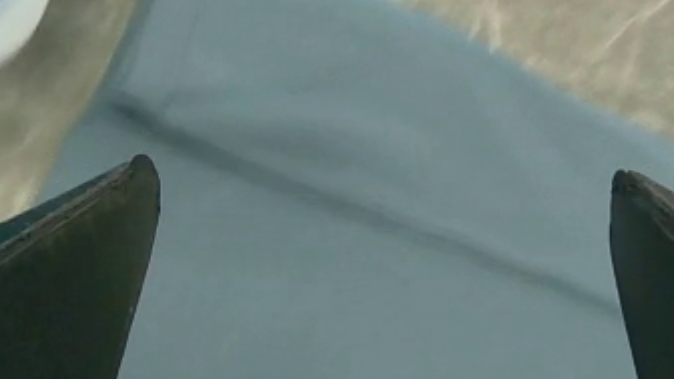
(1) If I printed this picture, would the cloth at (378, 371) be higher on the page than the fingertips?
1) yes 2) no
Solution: 2)
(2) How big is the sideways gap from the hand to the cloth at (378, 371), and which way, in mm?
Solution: Left 13 mm.
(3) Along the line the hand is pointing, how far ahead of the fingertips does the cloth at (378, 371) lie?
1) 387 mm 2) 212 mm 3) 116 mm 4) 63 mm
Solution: 4)
